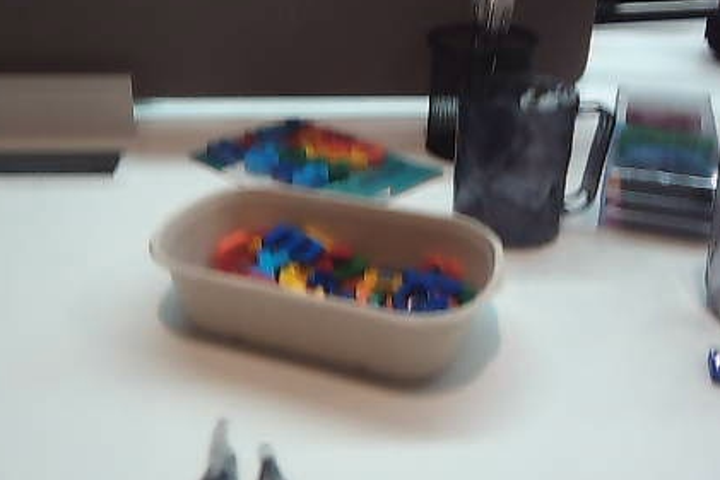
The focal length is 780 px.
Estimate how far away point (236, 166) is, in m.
0.637
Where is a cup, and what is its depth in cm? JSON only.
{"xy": [517, 118], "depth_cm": 48.2}
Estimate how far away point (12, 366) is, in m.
0.403
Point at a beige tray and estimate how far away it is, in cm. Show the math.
Pixel: (337, 332)
Edges: (152, 255), (482, 305)
Size in pixels = sqrt((482 - 152)^2 + (305 - 255)^2) = 334 px
True size ≈ 17.1 cm
Depth = focal length * true size / size in pixels = 780 * 17.1 / 334 = 39.9 cm
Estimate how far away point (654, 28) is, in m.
1.101
